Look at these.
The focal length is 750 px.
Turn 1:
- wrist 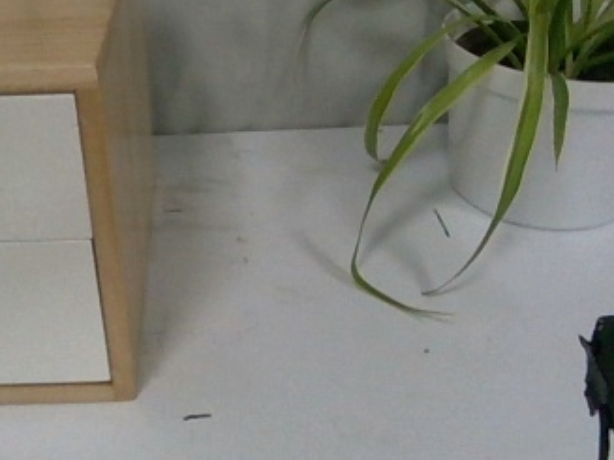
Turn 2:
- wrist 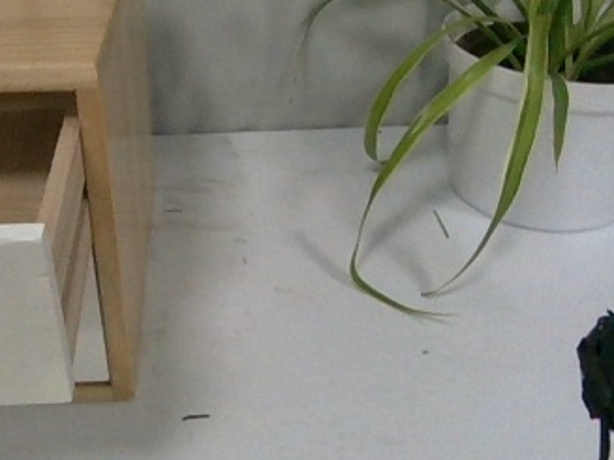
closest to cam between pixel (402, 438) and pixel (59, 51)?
pixel (59, 51)
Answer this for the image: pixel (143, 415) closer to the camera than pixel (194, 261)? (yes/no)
Yes.
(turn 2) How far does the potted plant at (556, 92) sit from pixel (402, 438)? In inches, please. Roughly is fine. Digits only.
9
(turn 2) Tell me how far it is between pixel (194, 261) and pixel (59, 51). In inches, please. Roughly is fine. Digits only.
10
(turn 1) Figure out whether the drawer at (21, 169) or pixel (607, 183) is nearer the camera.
drawer at (21, 169)
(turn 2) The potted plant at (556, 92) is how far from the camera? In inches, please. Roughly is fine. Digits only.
19
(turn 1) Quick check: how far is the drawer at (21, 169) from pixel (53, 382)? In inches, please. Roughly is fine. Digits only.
6
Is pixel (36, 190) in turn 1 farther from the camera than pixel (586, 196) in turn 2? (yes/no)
No.
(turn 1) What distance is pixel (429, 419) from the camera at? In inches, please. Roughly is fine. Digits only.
17
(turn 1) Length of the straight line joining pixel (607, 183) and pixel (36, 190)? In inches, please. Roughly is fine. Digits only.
16
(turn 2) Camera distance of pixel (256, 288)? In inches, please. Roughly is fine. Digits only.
21
